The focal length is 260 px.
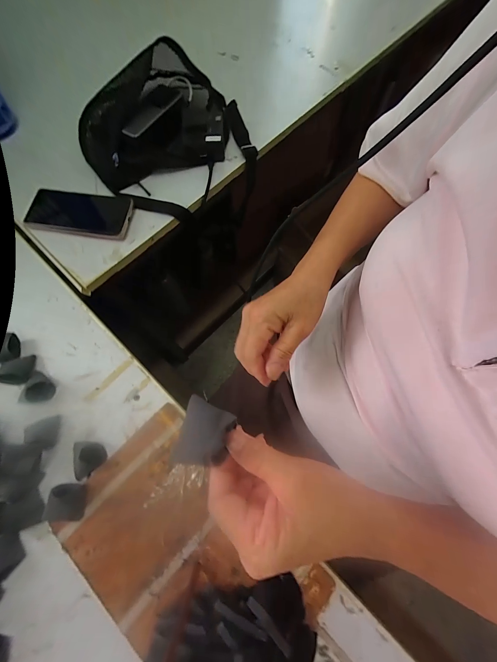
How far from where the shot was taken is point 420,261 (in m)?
0.174

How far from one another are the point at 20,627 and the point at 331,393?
1.339 feet

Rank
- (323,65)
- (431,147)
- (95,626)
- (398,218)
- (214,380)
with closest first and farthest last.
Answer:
(431,147), (398,218), (95,626), (323,65), (214,380)

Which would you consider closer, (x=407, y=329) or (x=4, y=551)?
(x=407, y=329)

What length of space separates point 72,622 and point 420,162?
54.2cm

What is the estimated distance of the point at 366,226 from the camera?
0.285 metres

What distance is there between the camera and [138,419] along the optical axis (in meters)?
0.329

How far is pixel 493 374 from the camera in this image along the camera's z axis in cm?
14.6

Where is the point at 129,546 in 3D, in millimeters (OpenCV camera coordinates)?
(-130, 236, 280)

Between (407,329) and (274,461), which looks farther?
(407,329)

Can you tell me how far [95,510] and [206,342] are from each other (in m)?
0.858

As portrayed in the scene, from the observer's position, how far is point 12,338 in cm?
34.6

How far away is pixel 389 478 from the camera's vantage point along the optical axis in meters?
0.263

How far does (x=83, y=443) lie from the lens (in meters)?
0.315

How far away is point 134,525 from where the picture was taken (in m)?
0.284

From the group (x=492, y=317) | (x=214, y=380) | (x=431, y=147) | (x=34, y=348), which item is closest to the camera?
(x=492, y=317)

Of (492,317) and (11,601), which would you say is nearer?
(492,317)

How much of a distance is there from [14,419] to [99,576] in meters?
0.211

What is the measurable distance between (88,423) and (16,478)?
86 mm

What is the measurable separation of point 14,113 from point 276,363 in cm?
66.5

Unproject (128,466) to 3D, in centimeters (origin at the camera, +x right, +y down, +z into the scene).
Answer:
(-14.2, 16.0, 30.2)

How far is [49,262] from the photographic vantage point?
1.291 feet

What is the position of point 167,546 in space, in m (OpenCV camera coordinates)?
(-0.089, 0.237, 0.280)
